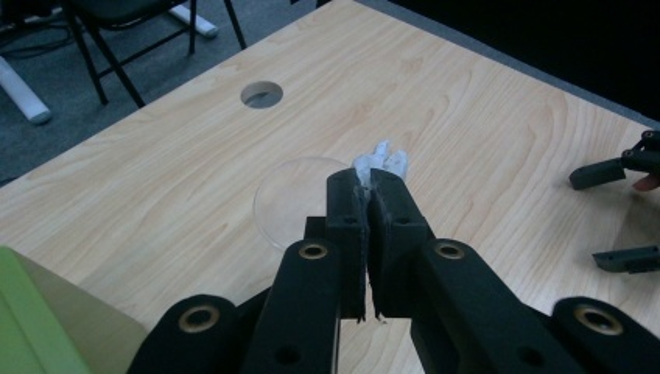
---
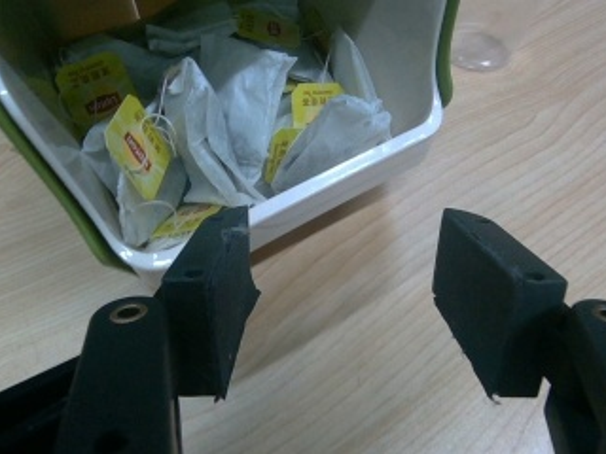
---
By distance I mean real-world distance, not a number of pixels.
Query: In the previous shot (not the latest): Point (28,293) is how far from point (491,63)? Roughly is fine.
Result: 50 centimeters
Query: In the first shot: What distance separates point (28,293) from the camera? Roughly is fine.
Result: 13 centimeters
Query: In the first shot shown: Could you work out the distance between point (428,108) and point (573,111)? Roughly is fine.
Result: 17 centimeters
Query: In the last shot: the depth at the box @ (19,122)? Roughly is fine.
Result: 9 centimeters
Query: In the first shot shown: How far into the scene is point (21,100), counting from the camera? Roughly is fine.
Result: 126 centimeters
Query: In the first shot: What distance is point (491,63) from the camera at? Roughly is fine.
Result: 44 centimeters
